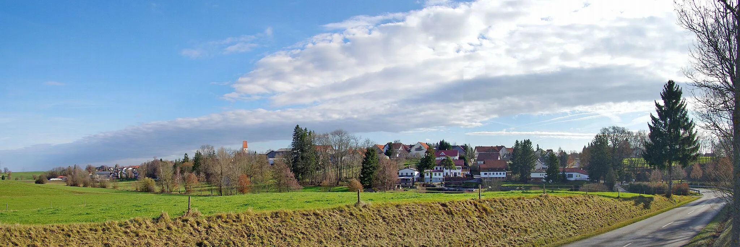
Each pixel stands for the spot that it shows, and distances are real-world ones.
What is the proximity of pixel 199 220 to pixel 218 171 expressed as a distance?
1673 inches

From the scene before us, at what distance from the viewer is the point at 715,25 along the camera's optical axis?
11844 mm

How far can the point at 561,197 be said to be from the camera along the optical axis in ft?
108

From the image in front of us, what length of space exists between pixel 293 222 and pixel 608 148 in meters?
80.8

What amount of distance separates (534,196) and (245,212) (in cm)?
2449

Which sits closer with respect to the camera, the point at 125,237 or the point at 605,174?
the point at 125,237

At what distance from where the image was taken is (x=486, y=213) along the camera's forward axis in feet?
82.6

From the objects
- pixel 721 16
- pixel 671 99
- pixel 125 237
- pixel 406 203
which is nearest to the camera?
pixel 721 16

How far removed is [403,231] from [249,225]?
27.5ft

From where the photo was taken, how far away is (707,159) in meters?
45.4

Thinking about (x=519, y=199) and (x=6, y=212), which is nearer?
(x=6, y=212)

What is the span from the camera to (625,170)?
78688mm

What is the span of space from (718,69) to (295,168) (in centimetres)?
6682

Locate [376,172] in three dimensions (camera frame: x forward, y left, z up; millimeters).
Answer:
(64688, -1129, -8711)

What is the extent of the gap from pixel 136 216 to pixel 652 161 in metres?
57.5

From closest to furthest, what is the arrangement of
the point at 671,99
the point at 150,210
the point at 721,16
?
1. the point at 721,16
2. the point at 150,210
3. the point at 671,99

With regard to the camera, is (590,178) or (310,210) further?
(590,178)

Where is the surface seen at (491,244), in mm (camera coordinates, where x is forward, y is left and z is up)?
(21547, -7254, -7200)

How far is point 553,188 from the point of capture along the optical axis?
58.3 m

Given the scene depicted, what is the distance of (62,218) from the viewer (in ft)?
53.6

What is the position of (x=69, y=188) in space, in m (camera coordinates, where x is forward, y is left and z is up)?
(61.25, 50.74, -11.06)

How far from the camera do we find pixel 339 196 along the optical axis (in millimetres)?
28484

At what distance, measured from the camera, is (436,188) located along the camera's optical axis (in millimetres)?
63219
